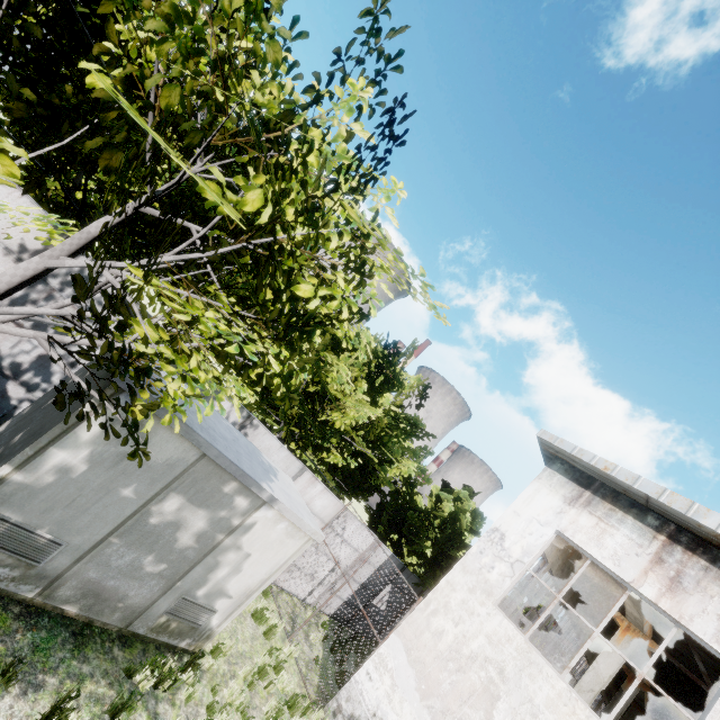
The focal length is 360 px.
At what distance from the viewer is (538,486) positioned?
10.9m

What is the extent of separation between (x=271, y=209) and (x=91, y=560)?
248 inches

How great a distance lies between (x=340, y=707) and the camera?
927 centimetres

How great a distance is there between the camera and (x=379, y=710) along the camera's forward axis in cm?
886

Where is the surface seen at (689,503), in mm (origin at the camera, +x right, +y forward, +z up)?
(7720, 8445, -3365)

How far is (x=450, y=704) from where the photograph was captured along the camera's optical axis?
8.35 metres

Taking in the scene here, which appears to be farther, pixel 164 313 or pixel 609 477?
pixel 609 477

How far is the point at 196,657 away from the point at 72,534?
378cm

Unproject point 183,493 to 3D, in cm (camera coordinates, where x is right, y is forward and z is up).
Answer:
(-301, 614, -228)

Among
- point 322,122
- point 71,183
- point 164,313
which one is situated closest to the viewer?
point 322,122

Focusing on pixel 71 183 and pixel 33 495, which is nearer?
pixel 33 495

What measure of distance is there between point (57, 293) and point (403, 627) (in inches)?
460

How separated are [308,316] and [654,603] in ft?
33.8

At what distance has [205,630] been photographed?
7.40 m

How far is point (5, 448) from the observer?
5223mm

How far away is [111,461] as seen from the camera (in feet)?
17.7

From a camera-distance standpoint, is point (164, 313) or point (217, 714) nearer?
point (164, 313)

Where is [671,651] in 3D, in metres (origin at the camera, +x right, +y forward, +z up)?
(13.43, 15.54, -12.60)

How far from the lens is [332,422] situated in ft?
42.2

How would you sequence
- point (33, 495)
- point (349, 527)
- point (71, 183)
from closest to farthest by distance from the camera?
point (33, 495) < point (71, 183) < point (349, 527)

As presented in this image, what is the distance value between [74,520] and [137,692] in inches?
114

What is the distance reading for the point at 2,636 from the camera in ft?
16.1

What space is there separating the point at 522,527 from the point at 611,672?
5.09 metres
